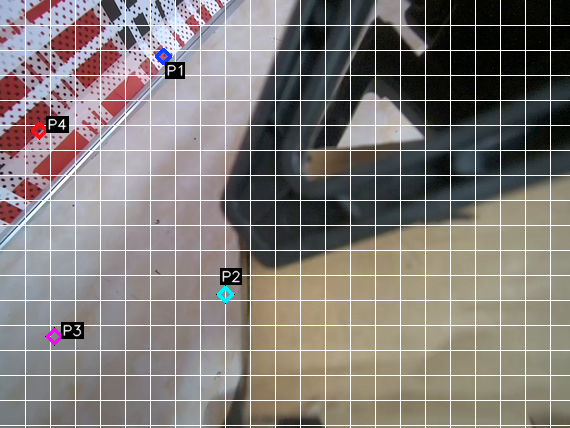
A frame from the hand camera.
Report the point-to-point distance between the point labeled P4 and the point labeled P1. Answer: 19.9 centimetres
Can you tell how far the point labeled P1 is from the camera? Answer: 36.8 centimetres
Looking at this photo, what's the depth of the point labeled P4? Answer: 27.2 centimetres
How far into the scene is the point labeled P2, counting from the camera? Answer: 19.6 centimetres
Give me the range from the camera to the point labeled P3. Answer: 19.2 centimetres
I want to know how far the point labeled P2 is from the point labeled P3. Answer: 15.0 centimetres
